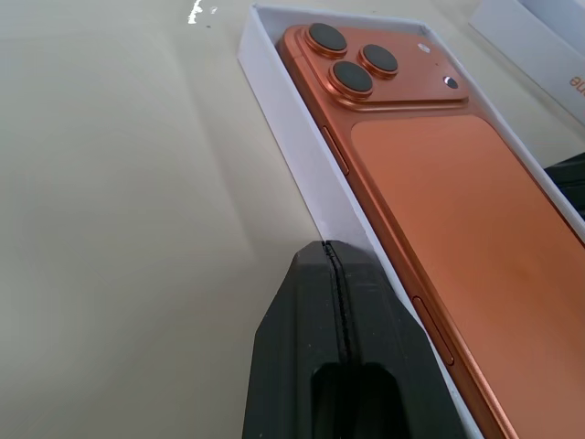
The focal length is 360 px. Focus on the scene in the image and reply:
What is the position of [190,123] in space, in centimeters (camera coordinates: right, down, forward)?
(-3.1, -3.0, 11.2)

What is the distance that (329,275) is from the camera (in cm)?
7.0

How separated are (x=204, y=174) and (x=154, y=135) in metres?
0.02

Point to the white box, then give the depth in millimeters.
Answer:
(302, 155), 109 millimeters

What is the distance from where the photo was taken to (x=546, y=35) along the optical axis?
22.1 cm

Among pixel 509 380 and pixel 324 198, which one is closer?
pixel 509 380

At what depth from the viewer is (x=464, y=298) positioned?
89 millimetres

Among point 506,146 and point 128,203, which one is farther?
point 506,146

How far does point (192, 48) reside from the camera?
129mm

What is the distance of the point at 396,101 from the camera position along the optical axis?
123 mm

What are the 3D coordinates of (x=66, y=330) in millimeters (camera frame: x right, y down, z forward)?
(-47, 23, 75)

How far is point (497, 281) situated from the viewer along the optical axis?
9.7 cm

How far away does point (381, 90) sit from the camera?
12.3 cm

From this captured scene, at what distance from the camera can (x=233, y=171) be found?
0.356 ft

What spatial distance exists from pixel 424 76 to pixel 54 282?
13.8 centimetres

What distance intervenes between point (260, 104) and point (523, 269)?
3.81 inches

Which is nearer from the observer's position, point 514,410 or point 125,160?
point 514,410

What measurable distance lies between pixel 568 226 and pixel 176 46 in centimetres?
15.1
